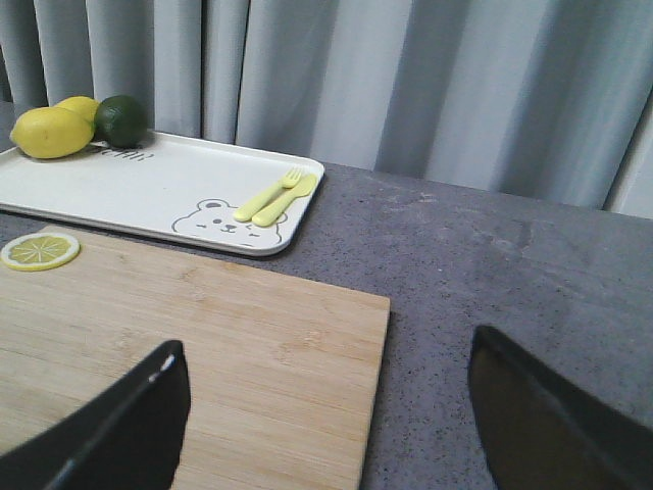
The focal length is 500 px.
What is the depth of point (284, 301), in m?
0.41
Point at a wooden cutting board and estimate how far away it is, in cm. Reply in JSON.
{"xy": [284, 349], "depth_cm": 36.0}
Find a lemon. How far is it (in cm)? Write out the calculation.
Pixel: (46, 132)
Edge pixels: (52, 107), (52, 157)
Span in pixels = 157 − 107 = 50 px
Real span ≈ 6.2 cm
Depth = focal length × real span / span in pixels = 500 × 6.2 / 50 = 62.0 cm
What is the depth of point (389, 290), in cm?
47.1
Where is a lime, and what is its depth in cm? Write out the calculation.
Pixel: (120, 117)
Edge pixels: (121, 95), (121, 147)
Span in pixels = 147 − 95 = 52 px
Real span ≈ 6.9 cm
Depth = focal length × real span / span in pixels = 500 × 6.9 / 52 = 66.3 cm
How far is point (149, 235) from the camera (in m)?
0.50
